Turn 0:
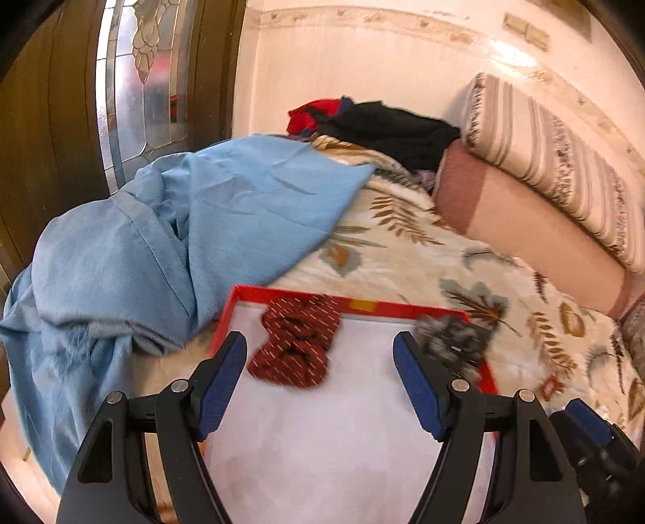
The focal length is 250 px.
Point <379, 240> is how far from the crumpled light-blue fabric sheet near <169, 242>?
approx 0.298 metres
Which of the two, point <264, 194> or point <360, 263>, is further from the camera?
It would be point <264, 194>.
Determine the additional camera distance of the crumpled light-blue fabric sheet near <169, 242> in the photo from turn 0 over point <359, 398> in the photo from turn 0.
0.050 metres, approximately.
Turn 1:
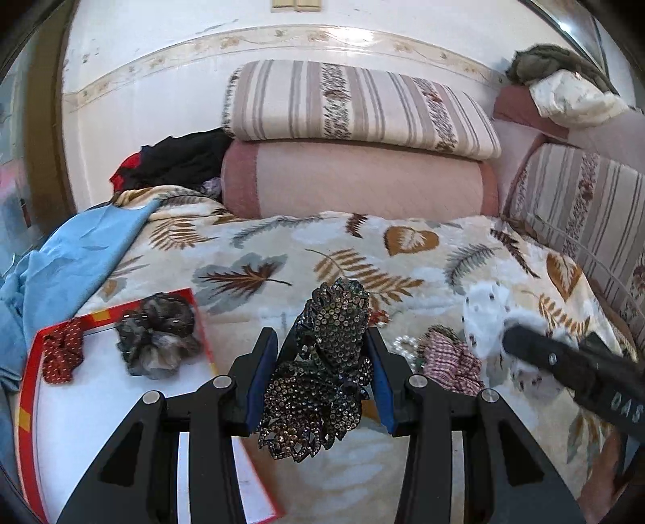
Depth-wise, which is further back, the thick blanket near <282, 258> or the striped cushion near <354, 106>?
I think the striped cushion.
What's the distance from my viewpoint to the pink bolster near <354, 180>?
Close to 0.562 metres.
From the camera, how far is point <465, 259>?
The camera is 0.416 metres from point <465, 259>.
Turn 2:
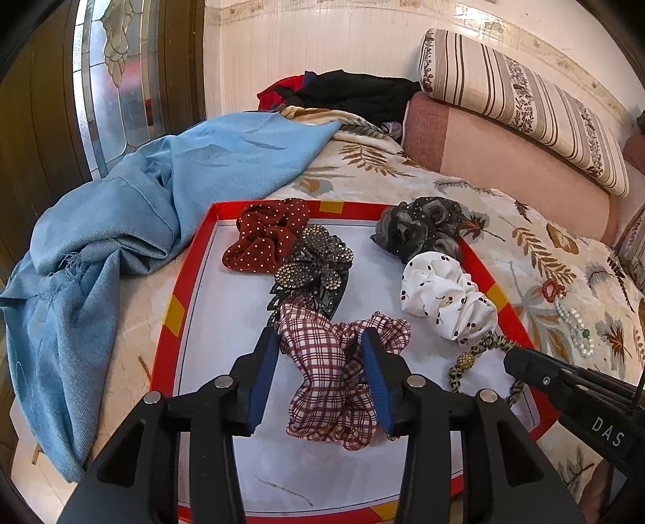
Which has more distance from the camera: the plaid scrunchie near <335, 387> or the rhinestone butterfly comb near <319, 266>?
The rhinestone butterfly comb is further.
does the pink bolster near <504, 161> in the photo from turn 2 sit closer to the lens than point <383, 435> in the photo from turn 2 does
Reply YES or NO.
NO
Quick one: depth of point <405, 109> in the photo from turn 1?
Somewhere near 0.491 metres.
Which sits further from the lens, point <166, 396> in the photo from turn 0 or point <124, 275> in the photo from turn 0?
Point <124, 275> in the photo from turn 0 lies farther out.
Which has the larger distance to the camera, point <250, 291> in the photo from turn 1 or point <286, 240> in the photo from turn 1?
Point <286, 240> in the photo from turn 1 sits farther back.
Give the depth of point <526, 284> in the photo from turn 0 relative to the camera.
About 0.390 metres from the camera.
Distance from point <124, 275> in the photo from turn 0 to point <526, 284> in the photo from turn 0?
Close to 0.649 metres.
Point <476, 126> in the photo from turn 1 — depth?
I'd say 0.505 metres.
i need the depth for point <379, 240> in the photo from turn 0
Estimated at 0.381 metres.
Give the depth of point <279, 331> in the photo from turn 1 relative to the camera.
0.262 metres, roughly.
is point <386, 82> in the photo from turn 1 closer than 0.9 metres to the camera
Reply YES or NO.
YES
